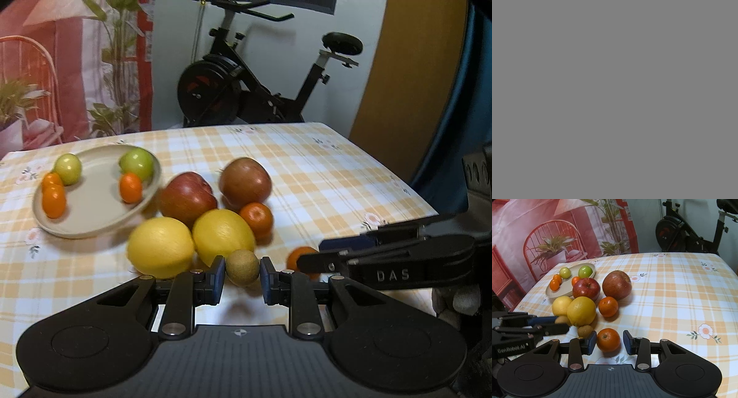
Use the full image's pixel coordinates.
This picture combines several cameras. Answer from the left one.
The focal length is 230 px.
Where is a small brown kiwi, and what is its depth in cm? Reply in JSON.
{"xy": [242, 266], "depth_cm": 14.2}
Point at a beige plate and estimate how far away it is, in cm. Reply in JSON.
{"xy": [92, 211], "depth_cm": 25.0}
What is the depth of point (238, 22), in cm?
117.9
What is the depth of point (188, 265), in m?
0.20
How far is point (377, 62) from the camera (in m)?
0.58
